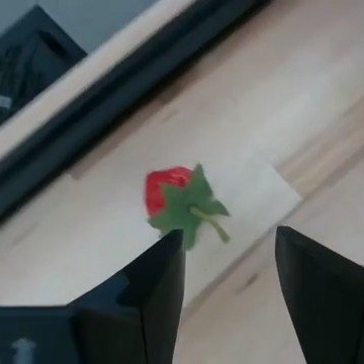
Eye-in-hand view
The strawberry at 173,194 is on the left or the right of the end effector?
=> Left.
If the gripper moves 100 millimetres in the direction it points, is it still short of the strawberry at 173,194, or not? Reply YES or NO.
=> NO
